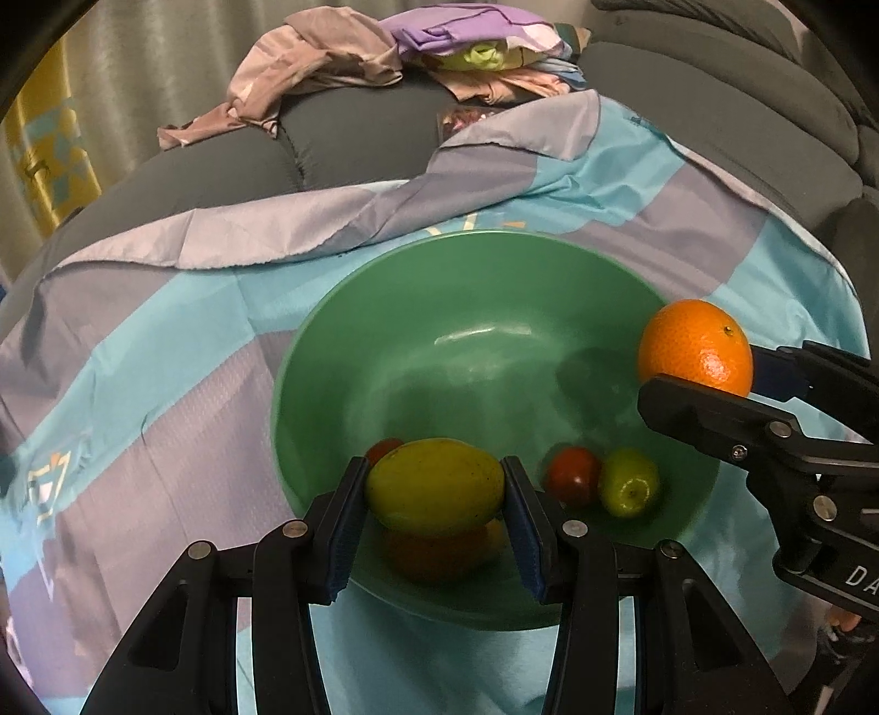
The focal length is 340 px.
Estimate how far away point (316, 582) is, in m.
0.06
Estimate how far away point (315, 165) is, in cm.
37.7
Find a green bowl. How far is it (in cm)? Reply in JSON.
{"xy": [499, 341], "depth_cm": 22.7}
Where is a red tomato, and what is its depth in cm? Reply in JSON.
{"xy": [575, 470], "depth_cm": 15.4}
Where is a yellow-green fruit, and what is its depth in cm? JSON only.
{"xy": [432, 487], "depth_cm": 9.6}
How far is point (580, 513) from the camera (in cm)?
15.0
